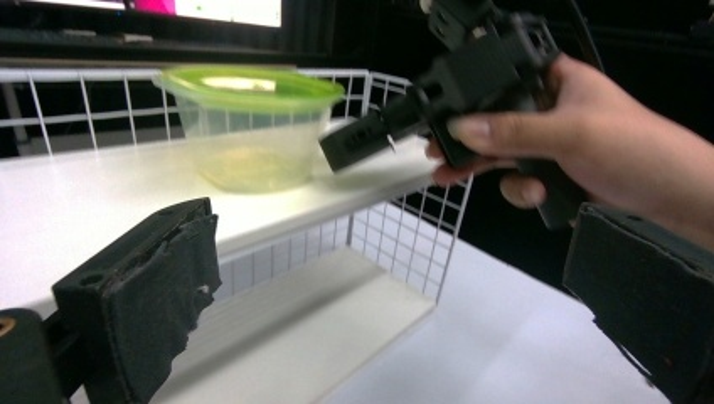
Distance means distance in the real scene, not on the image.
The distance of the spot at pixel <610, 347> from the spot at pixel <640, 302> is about 46 centimetres.
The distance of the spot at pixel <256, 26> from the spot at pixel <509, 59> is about 183 centimetres.
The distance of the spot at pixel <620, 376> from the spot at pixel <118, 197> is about 49 centimetres.
